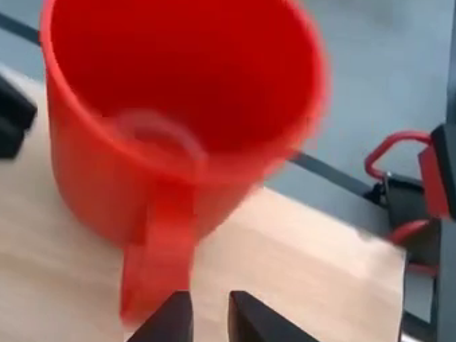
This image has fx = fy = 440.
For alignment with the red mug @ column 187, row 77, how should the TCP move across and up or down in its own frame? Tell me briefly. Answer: Move 0.5 cm left and 5.2 cm up.
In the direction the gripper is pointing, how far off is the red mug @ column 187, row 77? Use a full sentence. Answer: The forward offset of the red mug @ column 187, row 77 from the gripper's fingertips along the approach axis is 10.2 cm.
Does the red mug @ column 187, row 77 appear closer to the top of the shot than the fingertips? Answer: Yes.
